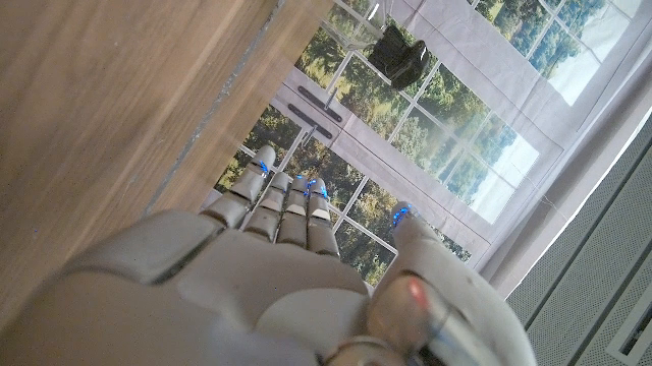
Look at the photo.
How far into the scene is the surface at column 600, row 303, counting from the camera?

about 99.1 cm

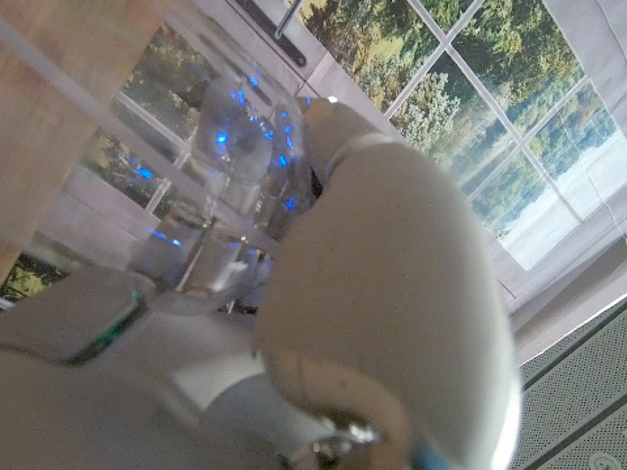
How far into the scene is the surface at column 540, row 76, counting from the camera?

about 45.3 cm

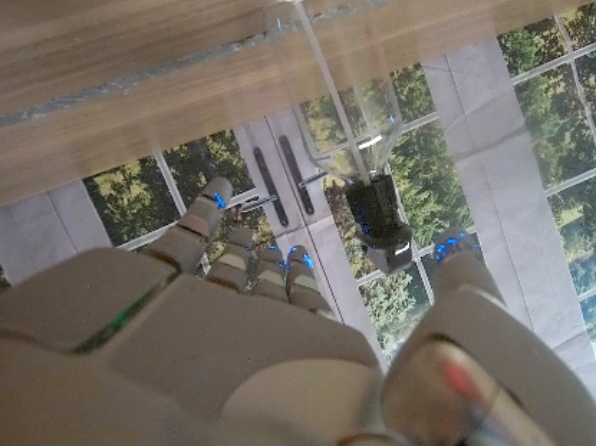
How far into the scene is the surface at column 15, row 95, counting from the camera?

about 21.9 cm

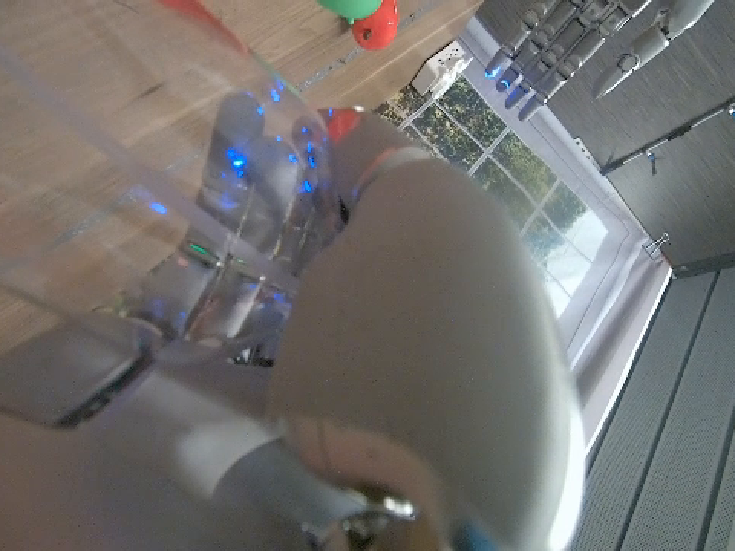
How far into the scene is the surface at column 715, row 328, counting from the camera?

about 170.0 cm

